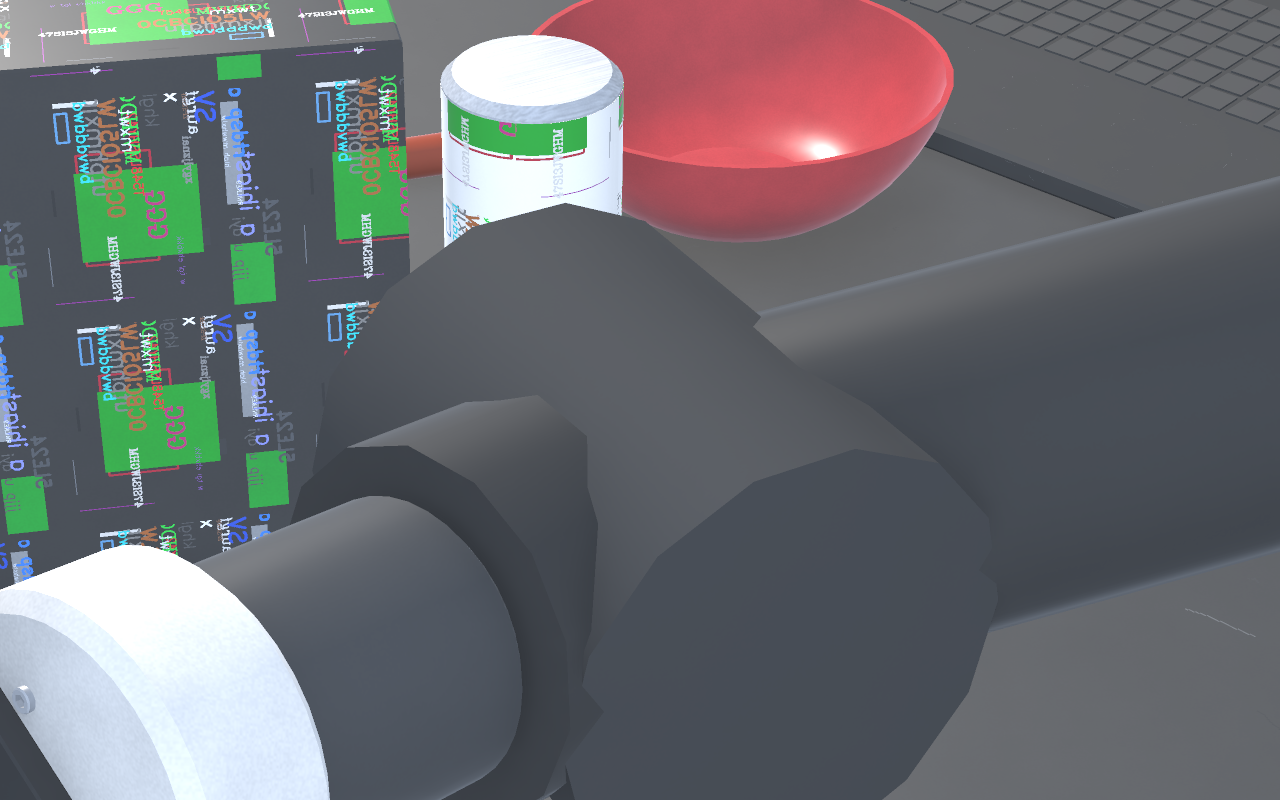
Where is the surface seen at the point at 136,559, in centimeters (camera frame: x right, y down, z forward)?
(-9.0, 2.8, 48.6)

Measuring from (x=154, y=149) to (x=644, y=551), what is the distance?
0.34 metres

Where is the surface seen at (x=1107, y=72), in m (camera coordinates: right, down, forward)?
(0.212, -0.149, 1.241)

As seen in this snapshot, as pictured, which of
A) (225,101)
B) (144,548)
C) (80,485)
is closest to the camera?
(144,548)

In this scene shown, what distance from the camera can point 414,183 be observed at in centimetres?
116.6

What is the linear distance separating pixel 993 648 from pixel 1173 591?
0.07 meters

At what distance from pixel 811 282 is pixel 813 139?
4.27 inches

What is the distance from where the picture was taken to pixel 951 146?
1.19m

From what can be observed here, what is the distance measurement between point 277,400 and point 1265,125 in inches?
20.70

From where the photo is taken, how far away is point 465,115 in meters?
0.97

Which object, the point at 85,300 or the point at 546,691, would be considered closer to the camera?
the point at 546,691

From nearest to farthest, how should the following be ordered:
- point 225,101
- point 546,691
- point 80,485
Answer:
point 546,691 < point 225,101 < point 80,485

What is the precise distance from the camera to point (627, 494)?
1.749 feet

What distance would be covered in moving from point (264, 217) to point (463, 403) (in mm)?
275

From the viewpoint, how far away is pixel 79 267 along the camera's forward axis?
0.82 m

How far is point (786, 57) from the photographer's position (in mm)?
1203

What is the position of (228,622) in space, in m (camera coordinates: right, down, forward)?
(-0.072, 0.039, 0.475)

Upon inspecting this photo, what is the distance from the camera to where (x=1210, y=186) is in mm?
1151

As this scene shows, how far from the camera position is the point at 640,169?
1067 mm

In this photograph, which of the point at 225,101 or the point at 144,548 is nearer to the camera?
the point at 144,548

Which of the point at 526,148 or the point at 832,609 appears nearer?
the point at 832,609

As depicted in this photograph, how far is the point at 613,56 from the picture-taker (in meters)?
1.19

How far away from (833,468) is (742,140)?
2.206 ft
